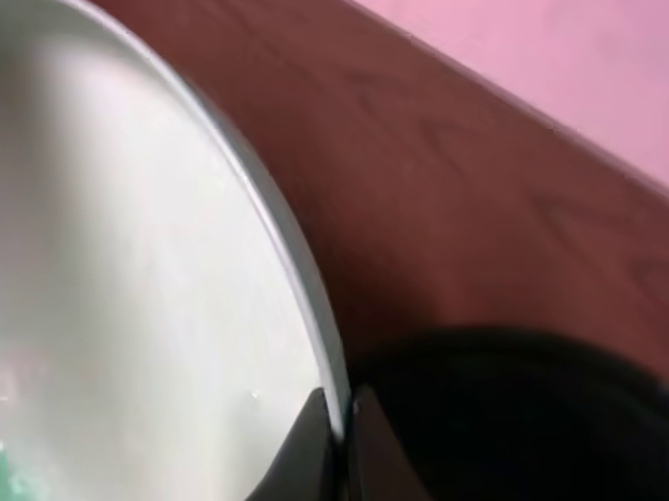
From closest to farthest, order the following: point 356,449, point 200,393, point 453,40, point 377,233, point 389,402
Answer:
point 356,449, point 200,393, point 389,402, point 377,233, point 453,40

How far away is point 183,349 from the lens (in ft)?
0.39

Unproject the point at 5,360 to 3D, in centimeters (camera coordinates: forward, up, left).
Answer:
(14.8, -3.4, 10.2)

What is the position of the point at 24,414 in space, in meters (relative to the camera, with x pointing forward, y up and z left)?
(0.148, -0.051, 0.096)

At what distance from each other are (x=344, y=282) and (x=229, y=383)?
219 millimetres

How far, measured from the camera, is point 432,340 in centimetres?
30.0

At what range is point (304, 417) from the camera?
7.9 cm

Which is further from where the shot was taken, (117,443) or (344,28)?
(344,28)

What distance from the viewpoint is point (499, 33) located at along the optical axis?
1.410 ft

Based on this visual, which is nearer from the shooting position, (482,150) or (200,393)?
(200,393)

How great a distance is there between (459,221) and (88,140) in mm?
299

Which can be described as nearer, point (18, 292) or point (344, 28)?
point (18, 292)

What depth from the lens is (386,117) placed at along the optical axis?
16.93 inches

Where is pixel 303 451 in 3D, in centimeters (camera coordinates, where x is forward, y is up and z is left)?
(6.8, -2.8, 0.4)

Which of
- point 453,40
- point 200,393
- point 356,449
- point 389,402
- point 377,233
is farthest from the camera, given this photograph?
point 453,40

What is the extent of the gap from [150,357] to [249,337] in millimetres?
36

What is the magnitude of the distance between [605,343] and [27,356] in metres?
0.34

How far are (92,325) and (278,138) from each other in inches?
11.23

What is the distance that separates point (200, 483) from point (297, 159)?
0.967 feet

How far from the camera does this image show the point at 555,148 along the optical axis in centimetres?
44.0

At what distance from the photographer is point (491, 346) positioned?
11.93 inches

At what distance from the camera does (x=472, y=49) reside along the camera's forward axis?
455 mm

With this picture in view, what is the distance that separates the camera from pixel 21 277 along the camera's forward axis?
0.14m
